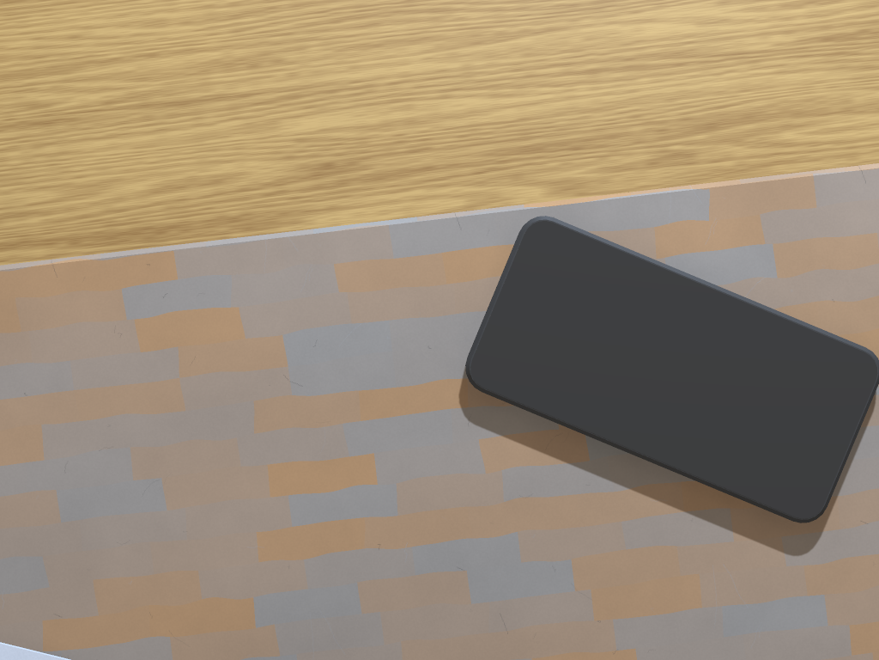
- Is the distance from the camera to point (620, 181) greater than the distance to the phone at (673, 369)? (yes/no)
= Yes
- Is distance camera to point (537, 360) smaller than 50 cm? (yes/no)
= No
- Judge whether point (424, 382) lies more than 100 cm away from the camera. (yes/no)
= No
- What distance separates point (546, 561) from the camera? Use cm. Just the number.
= 76.4
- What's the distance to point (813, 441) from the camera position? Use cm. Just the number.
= 75.5
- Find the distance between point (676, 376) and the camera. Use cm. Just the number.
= 75.4
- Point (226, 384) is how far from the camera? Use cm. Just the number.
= 76.3
